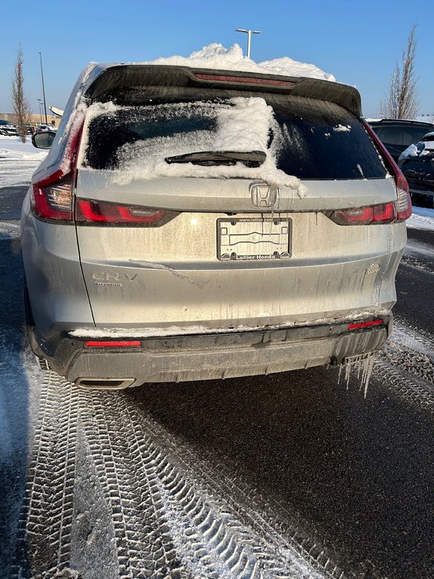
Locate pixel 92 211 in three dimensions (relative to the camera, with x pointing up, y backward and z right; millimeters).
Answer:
(334, -2055, -533)

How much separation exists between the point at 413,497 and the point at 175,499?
3.53 ft

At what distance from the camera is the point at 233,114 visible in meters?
2.39

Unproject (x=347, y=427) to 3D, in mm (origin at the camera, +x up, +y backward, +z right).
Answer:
(-779, -2705, 736)

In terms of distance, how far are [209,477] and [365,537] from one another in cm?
71

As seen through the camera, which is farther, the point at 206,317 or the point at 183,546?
the point at 206,317

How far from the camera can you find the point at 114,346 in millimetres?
2150

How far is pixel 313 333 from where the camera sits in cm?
235

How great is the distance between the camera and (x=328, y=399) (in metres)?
2.99

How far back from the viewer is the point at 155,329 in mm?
2184

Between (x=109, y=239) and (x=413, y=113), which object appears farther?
(x=413, y=113)

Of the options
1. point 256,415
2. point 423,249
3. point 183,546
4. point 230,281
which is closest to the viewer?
point 183,546

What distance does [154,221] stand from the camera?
6.82 ft

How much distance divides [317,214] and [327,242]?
0.49 ft

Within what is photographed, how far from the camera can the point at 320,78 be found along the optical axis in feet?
8.70

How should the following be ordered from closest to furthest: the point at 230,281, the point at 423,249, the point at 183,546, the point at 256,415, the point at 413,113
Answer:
the point at 183,546
the point at 230,281
the point at 256,415
the point at 423,249
the point at 413,113

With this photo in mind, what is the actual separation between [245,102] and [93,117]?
0.77 m

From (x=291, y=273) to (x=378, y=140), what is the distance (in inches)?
41.9

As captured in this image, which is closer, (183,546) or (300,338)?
(183,546)

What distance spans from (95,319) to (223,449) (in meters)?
0.95

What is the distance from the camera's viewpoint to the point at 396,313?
4.54 m

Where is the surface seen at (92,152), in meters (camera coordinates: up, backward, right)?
(0.61, -2.13, -0.55)

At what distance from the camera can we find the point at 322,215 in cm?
231
